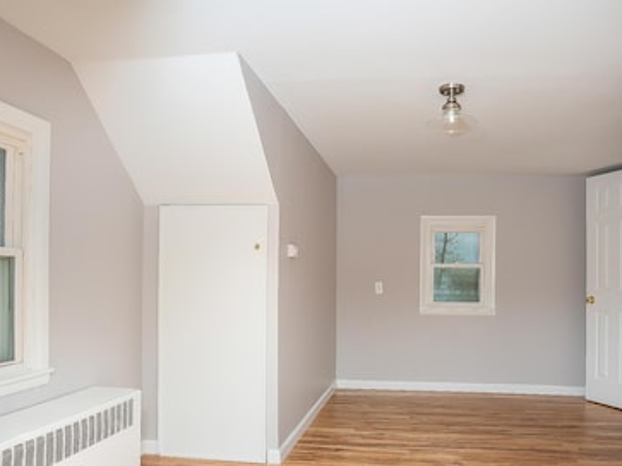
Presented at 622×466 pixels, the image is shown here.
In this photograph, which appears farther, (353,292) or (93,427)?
(353,292)

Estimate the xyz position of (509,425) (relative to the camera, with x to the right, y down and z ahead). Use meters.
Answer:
(1.69, 1.63, 3.44)

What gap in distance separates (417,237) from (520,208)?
1.15m

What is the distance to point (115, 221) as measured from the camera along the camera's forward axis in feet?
9.69

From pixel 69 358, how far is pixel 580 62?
309 cm

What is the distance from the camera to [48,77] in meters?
2.50

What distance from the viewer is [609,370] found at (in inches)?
155

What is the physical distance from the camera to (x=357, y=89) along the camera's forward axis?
272 centimetres

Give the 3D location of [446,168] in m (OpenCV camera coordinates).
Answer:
(1.41, -0.63, 4.52)

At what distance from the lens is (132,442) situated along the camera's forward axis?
2.50 metres

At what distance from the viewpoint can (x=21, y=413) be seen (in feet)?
6.99

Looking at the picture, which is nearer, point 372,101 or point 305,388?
point 372,101

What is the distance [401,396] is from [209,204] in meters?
2.80

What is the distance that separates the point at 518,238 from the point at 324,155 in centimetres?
228

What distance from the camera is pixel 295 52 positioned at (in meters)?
2.32

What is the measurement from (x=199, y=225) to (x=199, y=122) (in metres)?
0.73

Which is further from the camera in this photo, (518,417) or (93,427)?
(518,417)

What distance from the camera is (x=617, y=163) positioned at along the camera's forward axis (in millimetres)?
4036

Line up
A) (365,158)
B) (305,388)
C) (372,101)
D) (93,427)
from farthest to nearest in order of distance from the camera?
(365,158)
(305,388)
(372,101)
(93,427)

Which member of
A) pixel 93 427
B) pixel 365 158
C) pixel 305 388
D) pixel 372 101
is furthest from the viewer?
pixel 365 158

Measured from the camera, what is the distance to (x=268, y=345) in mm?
2956

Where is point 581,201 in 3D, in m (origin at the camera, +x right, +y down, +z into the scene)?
(2.90, -0.33, 4.52)

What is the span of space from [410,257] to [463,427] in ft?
6.42
